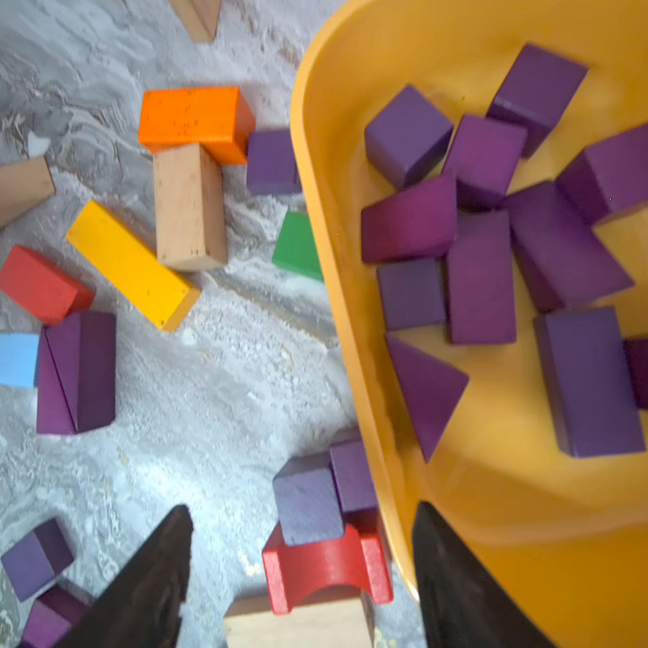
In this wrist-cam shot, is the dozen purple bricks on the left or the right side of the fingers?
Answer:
right
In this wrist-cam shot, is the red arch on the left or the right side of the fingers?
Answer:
right
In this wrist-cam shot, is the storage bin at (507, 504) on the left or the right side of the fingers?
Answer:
right
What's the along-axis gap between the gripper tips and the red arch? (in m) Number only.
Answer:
0.047
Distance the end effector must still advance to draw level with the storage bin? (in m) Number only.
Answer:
0.058
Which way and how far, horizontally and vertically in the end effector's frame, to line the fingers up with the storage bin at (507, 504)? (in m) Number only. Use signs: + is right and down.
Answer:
[0.101, 0.066]
